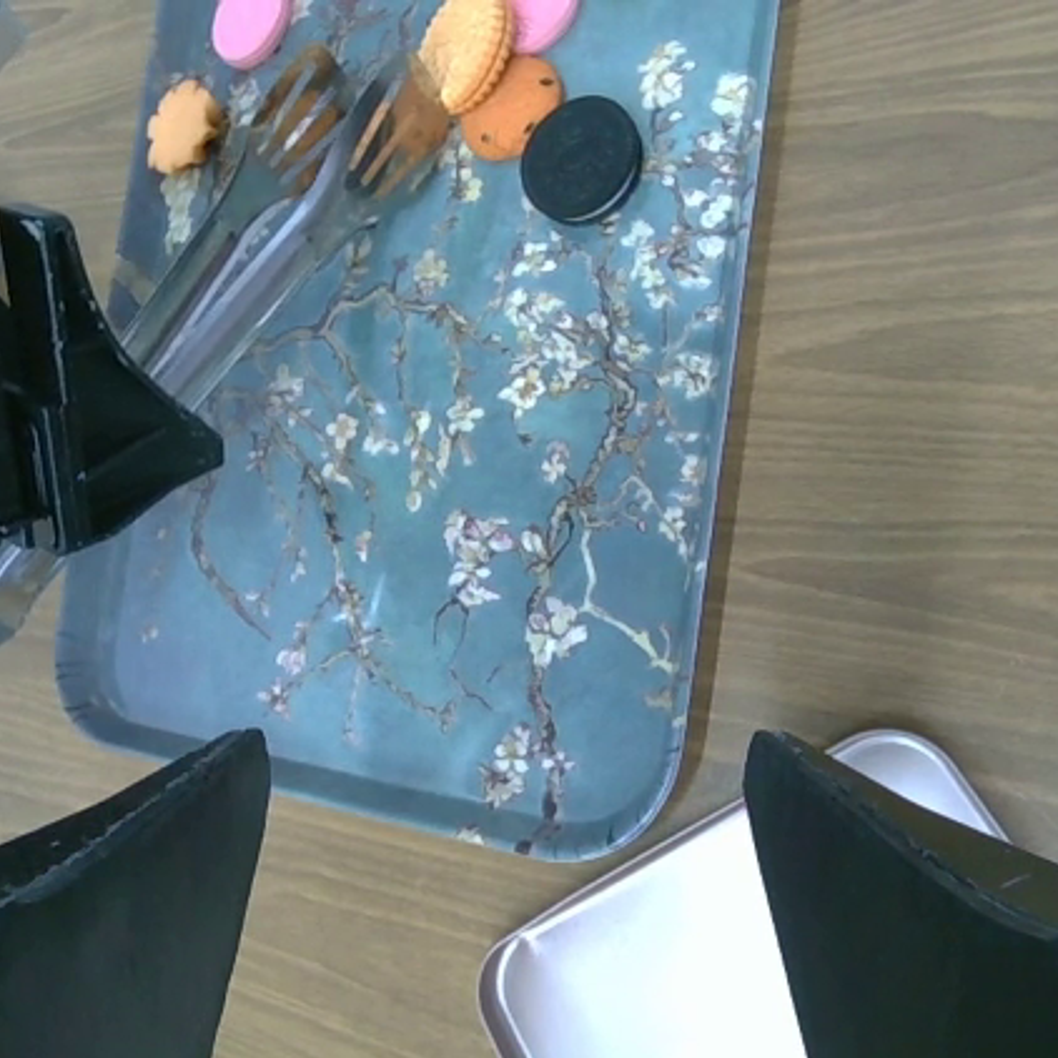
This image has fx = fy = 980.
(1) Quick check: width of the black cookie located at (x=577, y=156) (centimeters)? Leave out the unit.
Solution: 4.6
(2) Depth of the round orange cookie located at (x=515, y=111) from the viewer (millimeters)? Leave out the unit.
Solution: 379
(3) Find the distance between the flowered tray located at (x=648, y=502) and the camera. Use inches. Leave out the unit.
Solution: 13.7
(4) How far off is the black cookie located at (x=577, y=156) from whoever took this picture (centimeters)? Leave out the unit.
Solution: 36.2
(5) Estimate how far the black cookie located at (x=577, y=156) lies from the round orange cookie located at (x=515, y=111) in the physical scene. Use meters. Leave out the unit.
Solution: 0.038
